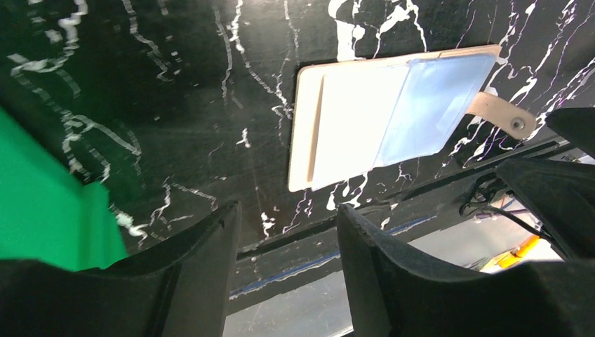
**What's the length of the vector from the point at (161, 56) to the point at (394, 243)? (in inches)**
The distance is about 5.1 in.

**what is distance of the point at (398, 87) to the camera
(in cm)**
Roughly 20.1 cm from the viewpoint.

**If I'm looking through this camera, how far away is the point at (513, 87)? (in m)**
The depth is 0.267 m.

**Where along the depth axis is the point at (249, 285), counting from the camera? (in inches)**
Approximately 14.1 in.

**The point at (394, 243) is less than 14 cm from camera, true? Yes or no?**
Yes

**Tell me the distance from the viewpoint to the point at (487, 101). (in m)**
Around 0.249 m.

